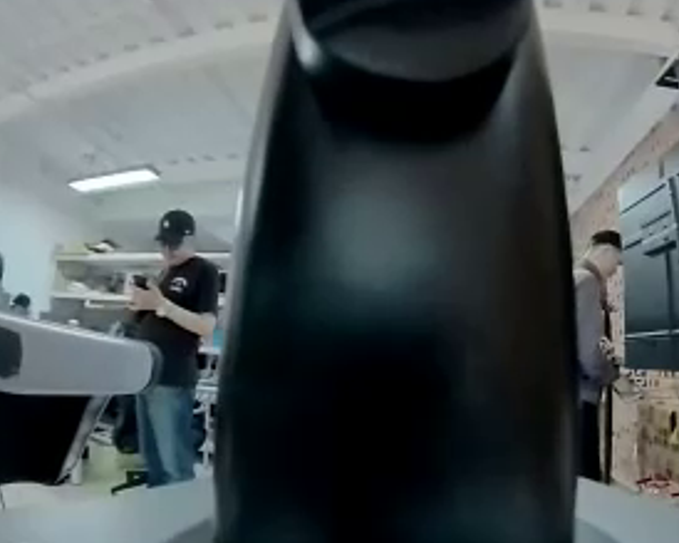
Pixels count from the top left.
> Could you estimate how far pixel (115, 55) is from the camera?
A. 3.11 m
B. 1.99 m
B
> From pixel (144, 140), how far is pixel (226, 53)?
A. 2.26 m
B. 0.99 m
C. 0.66 m
D. 1.50 m
D
> Which is further into the scene, pixel (234, 53) or pixel (110, 459)?
A. pixel (234, 53)
B. pixel (110, 459)
B
> Which of pixel (226, 53) or pixel (144, 140) is the shorter distance from the camera?
A. pixel (144, 140)
B. pixel (226, 53)
B
